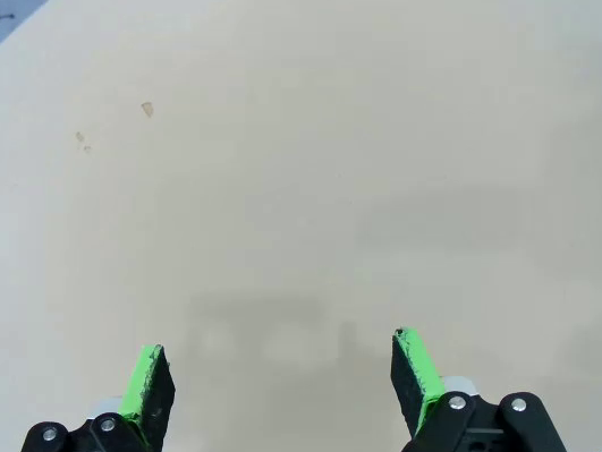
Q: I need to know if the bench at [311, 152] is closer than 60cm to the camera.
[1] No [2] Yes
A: [2] Yes
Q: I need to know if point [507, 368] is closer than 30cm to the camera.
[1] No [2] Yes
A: [2] Yes
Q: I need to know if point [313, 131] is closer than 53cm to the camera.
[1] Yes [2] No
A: [1] Yes
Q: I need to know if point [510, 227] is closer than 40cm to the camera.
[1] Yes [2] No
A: [1] Yes
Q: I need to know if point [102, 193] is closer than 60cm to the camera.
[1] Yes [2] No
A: [1] Yes
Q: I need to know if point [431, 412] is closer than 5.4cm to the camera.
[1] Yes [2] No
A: [2] No
